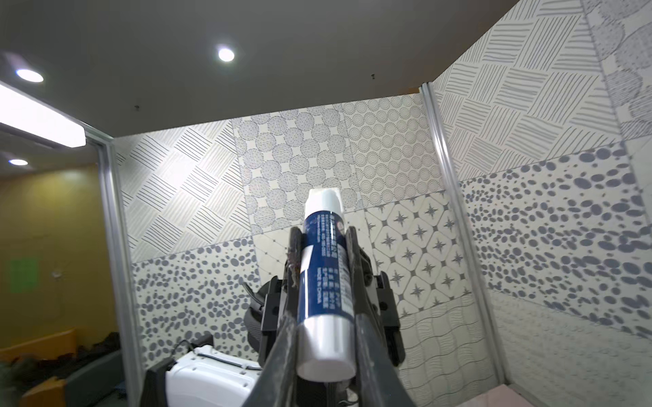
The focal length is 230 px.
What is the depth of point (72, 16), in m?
1.444
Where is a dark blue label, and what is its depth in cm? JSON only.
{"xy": [324, 289], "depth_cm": 9.7}
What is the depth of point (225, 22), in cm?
169.6
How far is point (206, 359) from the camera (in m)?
0.302
